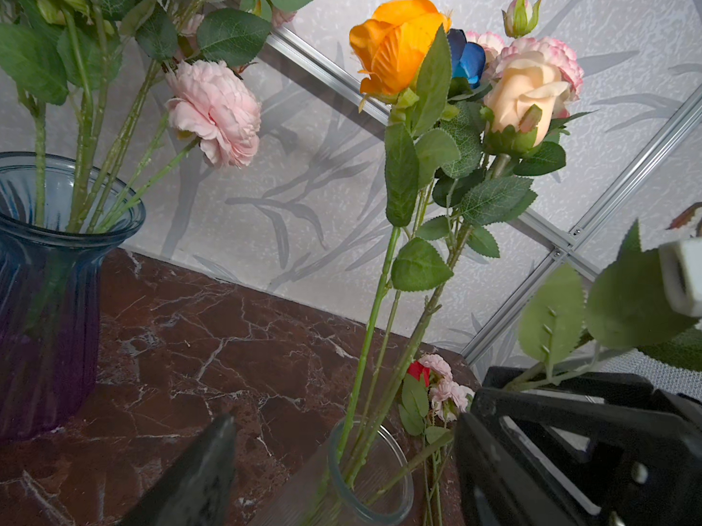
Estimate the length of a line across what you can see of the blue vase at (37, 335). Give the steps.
Actual size ~ 23.2 cm
Opposite edges: (28, 438), (55, 156)
Apparent size = sqrt((55 - 28)**2 + (438 - 156)**2) = 283 px
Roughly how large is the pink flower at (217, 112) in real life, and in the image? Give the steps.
Actual size ~ 6.3 cm
Opposite edges: (169, 114), (260, 112)
Apparent size = sqrt((260 - 169)**2 + (114 - 112)**2) = 91 px
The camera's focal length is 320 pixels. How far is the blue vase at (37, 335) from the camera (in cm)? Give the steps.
Depth = focal length * actual size / apparent size = 320 * 23.2 / 283 = 26.2 cm
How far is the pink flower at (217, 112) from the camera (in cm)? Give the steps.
Depth = focal length * actual size / apparent size = 320 * 6.3 / 91 = 22.2 cm
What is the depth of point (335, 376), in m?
0.567
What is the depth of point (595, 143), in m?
0.687
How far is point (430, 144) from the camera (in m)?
0.195
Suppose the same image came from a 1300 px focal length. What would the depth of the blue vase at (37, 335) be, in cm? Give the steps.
Depth = focal length * actual size / apparent size = 1300 * 23.2 / 283 = 106.6 cm
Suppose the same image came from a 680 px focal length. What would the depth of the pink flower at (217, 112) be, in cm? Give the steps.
Depth = focal length * actual size / apparent size = 680 * 6.3 / 91 = 47.1 cm
